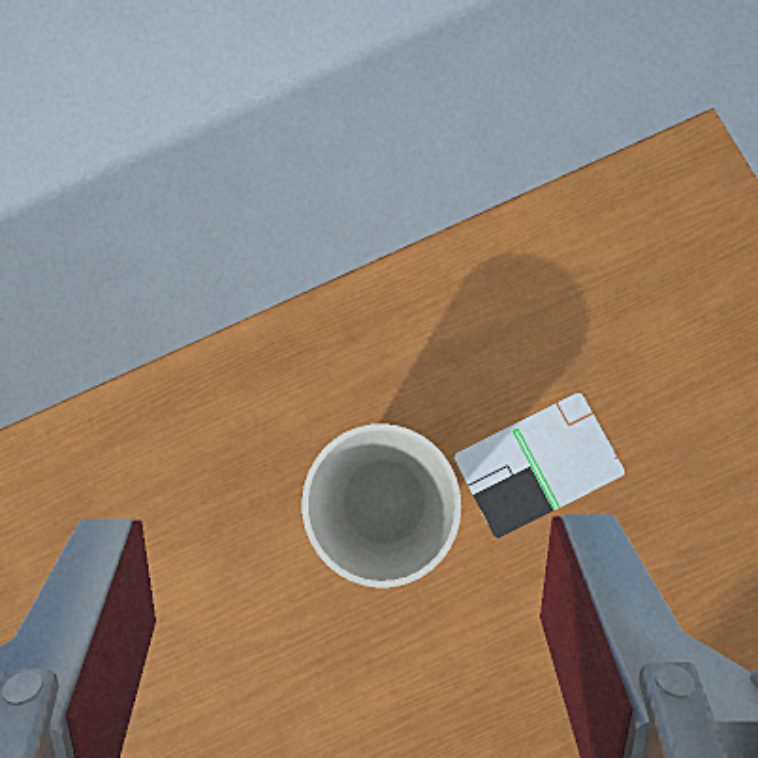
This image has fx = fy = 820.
Forward gap along the tool axis between gripper tips and the cup? Use a full sentence.
Along the tool axis, the cup sits beyond the tool tip by 28.2 centimetres.
Tell the distance of the fingers tips to the card. Use a full sentence.
Measured from the fingertips, the card is 36.9 centimetres away.
What direction, left or right, puts the gripper in line with the cup? Use a full sentence.
The lateral correction needed for the cup is to the right.
